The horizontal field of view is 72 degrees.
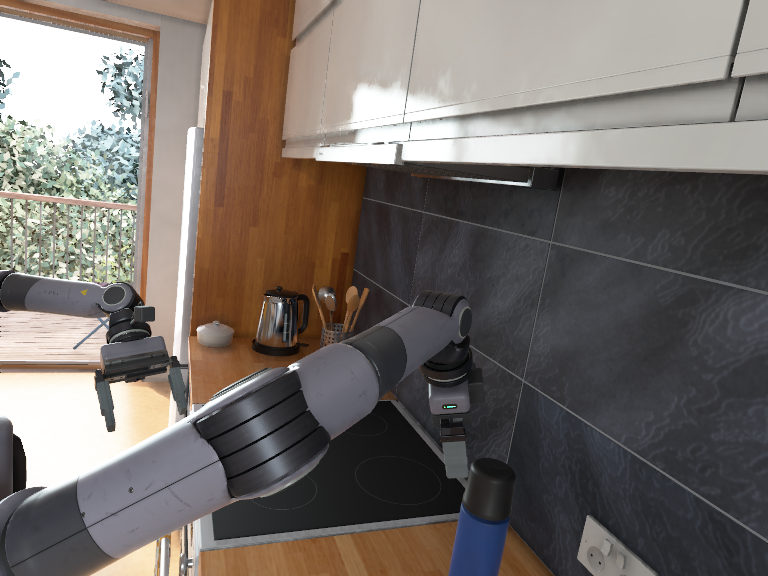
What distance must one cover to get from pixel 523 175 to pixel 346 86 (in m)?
0.479

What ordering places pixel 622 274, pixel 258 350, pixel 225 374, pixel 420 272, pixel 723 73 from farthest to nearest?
pixel 258 350 > pixel 225 374 > pixel 420 272 > pixel 622 274 > pixel 723 73

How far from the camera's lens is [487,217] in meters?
1.265

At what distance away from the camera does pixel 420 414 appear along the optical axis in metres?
1.532

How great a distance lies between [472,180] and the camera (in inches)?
48.05

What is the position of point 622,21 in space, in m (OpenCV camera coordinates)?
(0.206, -0.230, 0.458)

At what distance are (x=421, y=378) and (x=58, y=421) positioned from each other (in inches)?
98.80

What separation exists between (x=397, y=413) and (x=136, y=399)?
2.489 metres

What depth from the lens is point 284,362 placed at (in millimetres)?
1876

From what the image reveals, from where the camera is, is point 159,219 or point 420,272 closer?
point 420,272

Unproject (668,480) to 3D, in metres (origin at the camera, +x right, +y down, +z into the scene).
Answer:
(0.415, 0.281, 0.774)

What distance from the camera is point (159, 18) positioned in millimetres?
3246

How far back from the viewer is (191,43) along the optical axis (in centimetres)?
333.7

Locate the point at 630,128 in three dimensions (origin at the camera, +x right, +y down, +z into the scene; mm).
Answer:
(209, -135, 451)

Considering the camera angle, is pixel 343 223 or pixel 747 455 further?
pixel 343 223

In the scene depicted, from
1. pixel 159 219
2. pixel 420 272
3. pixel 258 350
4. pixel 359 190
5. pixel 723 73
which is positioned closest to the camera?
pixel 723 73

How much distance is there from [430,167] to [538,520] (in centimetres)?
70.7

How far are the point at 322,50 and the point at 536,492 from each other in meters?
1.226

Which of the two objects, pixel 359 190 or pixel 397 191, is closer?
pixel 397 191

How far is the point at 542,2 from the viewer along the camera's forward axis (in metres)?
0.564

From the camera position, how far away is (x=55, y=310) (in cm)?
90.6

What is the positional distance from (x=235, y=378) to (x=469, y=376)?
1.168m

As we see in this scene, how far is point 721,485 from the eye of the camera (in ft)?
2.300
